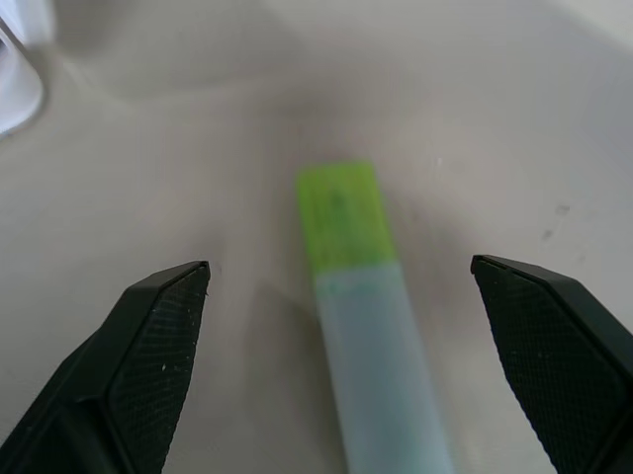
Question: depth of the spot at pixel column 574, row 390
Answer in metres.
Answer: 0.064 m

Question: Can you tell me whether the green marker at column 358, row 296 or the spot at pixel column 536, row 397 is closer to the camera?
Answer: the spot at pixel column 536, row 397

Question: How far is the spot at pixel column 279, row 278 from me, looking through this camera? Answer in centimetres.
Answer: 12.7 cm

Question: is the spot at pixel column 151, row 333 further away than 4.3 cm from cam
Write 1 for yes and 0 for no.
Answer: 1

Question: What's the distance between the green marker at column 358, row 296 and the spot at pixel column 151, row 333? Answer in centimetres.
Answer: 6.0 cm

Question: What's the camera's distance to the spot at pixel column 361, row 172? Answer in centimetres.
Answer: 13.0 cm

